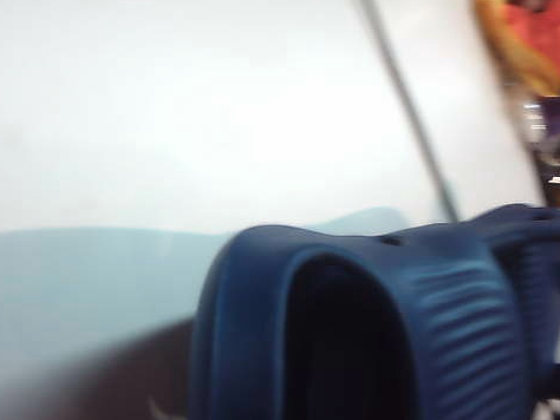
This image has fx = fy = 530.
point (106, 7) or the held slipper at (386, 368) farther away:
Point (106, 7)
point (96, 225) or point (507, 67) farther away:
Point (507, 67)
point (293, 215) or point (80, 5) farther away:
Point (293, 215)
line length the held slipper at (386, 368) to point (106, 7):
0.173 m
